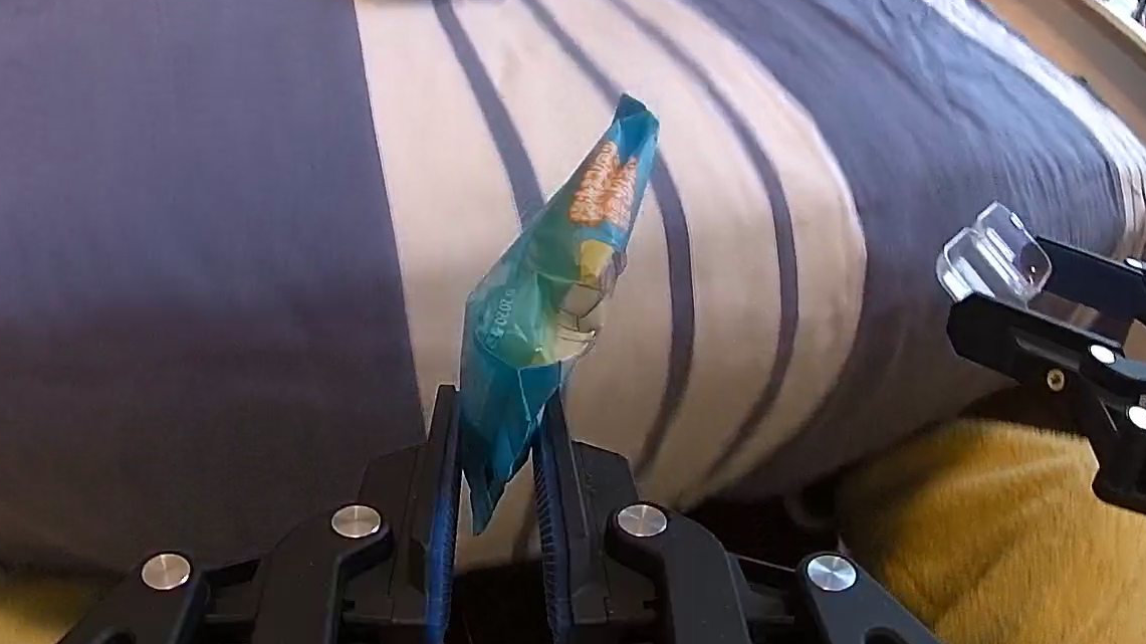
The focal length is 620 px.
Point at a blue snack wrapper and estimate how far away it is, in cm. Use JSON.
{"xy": [535, 313], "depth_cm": 9.9}
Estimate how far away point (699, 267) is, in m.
0.226
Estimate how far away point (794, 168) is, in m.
0.248
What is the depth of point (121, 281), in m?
0.180
